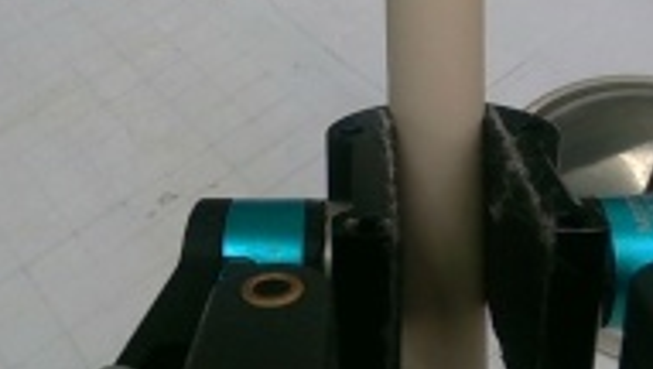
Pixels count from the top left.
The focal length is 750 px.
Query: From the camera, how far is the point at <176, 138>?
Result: ~35.4cm
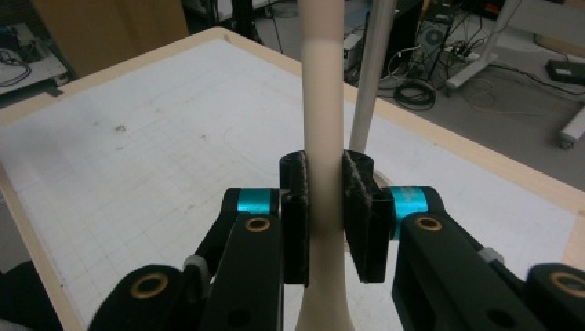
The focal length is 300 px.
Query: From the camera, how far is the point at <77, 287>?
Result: ~33.8cm
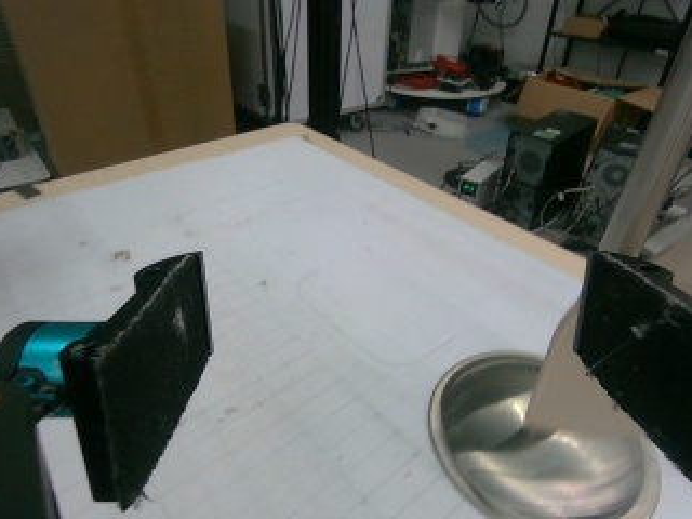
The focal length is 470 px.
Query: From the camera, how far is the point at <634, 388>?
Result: ~8.5cm
